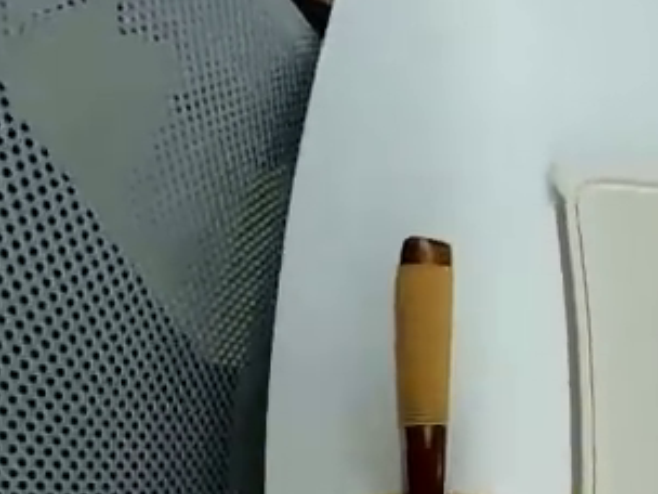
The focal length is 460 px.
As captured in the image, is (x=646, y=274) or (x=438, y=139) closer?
(x=646, y=274)

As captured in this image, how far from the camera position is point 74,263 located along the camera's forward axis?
0.10 metres

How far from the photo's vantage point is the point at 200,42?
0.14 metres

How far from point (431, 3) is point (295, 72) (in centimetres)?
7.0

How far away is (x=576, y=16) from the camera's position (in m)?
0.17

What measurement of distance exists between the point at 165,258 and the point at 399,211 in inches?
2.95

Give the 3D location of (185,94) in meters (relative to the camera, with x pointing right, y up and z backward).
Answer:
(-0.046, 0.048, -0.133)

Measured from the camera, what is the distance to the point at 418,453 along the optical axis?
0.11 metres

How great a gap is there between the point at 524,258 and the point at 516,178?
0.097ft

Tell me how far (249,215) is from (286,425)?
73mm

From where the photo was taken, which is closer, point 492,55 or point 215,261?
point 215,261

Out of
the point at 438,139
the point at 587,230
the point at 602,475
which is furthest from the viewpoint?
the point at 438,139

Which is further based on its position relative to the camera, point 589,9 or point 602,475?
point 589,9

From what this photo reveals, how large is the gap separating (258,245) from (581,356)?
0.377ft

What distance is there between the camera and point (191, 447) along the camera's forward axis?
13.1cm

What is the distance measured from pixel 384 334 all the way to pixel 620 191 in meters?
0.10

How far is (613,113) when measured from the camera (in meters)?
0.15

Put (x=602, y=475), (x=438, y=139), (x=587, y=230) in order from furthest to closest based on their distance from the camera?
1. (x=438, y=139)
2. (x=587, y=230)
3. (x=602, y=475)

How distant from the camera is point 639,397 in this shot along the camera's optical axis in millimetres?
111

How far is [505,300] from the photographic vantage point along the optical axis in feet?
0.43

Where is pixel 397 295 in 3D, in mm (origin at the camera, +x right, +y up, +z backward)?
(19, -13, -126)

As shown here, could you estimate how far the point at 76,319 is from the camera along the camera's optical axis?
0.10m

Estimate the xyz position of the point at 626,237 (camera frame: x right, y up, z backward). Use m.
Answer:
(0.099, 0.005, -0.131)
